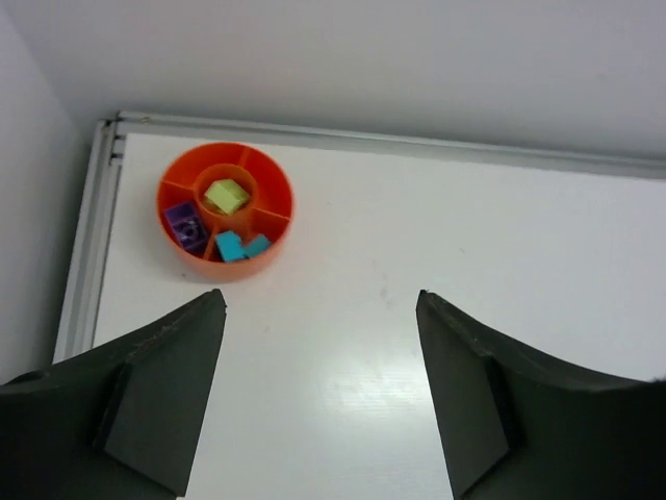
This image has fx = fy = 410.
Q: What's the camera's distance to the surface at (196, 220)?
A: Approximately 45.1 centimetres.
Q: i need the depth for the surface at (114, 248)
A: Approximately 49.5 centimetres.
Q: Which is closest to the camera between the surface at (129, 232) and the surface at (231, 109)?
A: The surface at (129, 232).
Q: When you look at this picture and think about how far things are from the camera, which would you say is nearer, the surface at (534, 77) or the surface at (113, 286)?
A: The surface at (113, 286).
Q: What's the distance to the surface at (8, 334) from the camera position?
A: Approximately 45.1 centimetres.
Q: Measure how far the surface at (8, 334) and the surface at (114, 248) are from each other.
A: Approximately 14.3 centimetres.
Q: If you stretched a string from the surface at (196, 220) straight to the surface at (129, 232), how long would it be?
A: Approximately 11.6 centimetres.
